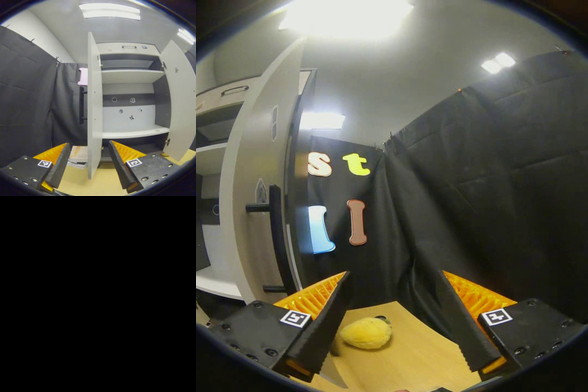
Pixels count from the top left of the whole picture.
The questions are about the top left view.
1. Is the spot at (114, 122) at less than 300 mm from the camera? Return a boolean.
false
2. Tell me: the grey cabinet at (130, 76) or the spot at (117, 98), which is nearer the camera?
the grey cabinet at (130, 76)
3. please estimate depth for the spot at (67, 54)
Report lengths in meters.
approx. 2.421 m
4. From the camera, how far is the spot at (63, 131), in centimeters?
approx. 97.5 cm
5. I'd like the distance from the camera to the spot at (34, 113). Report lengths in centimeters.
approx. 73.4 cm
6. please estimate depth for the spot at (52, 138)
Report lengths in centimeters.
approx. 93.5 cm
